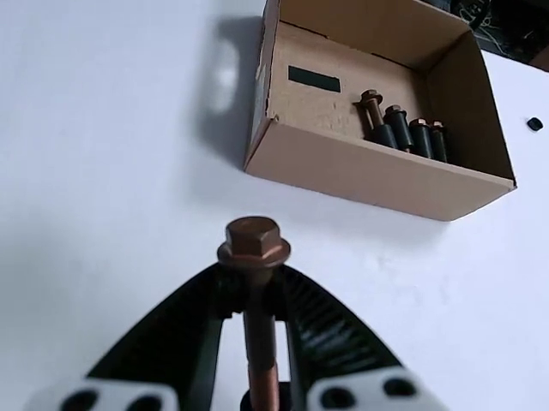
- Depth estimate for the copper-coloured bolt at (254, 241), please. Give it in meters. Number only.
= 0.115
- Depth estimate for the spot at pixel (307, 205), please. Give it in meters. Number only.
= 0.289
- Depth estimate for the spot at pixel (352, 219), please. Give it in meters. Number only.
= 0.296
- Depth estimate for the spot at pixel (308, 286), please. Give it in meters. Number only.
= 0.113
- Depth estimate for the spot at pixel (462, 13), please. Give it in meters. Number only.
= 1.848
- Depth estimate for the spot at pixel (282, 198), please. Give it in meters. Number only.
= 0.285
